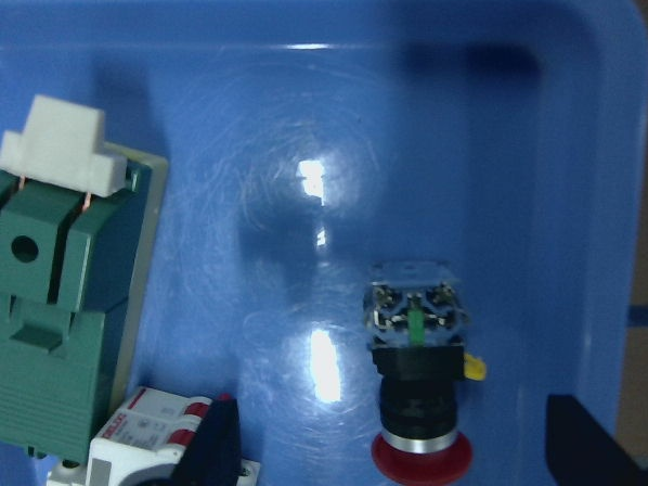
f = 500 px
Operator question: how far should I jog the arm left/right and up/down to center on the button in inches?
right by 0.1 in; down by 0.7 in
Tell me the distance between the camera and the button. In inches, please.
6.5 in
